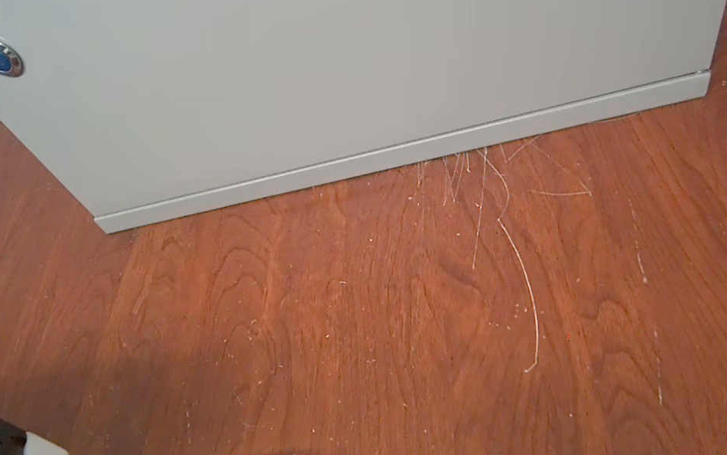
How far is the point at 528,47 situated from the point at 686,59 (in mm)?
116

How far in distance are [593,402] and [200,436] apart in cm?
25.1

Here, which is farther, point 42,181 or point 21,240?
point 42,181

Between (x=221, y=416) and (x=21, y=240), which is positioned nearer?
(x=221, y=416)

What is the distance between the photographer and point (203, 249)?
18.00 inches

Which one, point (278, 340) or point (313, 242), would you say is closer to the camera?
point (278, 340)

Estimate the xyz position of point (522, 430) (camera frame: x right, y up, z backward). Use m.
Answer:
(0.090, -0.109, -0.291)

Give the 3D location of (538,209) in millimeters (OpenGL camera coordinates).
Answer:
(127, 11, -380)

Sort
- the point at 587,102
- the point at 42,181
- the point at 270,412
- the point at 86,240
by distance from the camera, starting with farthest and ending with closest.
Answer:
the point at 42,181 > the point at 86,240 > the point at 587,102 > the point at 270,412

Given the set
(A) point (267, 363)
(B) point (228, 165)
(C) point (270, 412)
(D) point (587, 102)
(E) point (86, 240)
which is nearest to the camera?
(C) point (270, 412)

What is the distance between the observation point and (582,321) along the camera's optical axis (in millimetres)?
320

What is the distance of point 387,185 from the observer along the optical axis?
44.1cm

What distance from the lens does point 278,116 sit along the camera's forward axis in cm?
41.3

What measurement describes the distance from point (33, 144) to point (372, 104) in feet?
0.913

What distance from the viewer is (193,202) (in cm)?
48.0

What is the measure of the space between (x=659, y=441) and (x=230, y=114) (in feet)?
1.154

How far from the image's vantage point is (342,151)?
0.439 meters

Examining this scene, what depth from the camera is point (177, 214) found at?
0.491 meters

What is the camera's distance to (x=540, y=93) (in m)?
0.399

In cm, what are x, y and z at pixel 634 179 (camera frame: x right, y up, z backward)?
(19.3, 3.1, -37.2)

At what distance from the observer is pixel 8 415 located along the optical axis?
40.8cm

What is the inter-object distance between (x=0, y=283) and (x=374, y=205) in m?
0.380

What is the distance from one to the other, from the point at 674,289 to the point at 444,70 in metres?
0.206
